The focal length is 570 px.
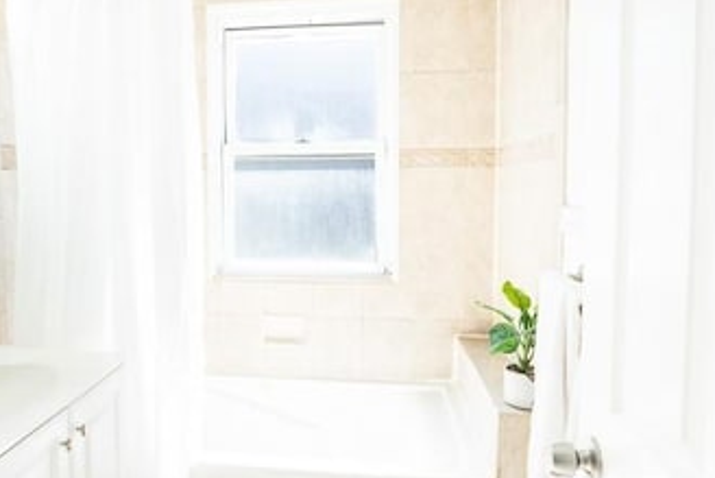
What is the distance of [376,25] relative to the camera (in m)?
2.59

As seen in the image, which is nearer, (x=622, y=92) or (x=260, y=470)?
(x=622, y=92)

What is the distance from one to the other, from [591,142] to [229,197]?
204cm

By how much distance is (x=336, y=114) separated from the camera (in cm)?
269

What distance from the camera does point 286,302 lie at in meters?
2.66

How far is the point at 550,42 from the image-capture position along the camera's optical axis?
1.89 metres

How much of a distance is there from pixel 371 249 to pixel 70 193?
4.77 ft

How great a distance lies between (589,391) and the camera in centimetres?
92

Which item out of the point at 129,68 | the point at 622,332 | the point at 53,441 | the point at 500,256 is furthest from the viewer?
the point at 500,256

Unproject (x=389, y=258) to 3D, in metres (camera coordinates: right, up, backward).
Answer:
(0.12, -0.09, -2.70)

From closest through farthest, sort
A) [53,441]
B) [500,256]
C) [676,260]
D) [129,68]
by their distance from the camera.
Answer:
[676,260], [53,441], [129,68], [500,256]

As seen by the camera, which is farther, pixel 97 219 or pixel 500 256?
pixel 500 256

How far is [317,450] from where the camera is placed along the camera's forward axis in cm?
225

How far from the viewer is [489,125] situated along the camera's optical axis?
2.58 metres

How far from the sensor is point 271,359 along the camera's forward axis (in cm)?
267

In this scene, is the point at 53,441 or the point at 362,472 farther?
the point at 362,472

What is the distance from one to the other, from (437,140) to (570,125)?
908mm

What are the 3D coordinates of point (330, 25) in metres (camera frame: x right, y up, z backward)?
(-0.15, 1.00, -2.60)

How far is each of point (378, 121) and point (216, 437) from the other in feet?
5.11

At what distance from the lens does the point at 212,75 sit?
8.39 ft

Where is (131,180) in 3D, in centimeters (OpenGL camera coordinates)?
(-71, 18, -166)

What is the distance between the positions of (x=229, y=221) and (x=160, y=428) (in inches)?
46.4

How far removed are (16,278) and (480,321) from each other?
1.92 m
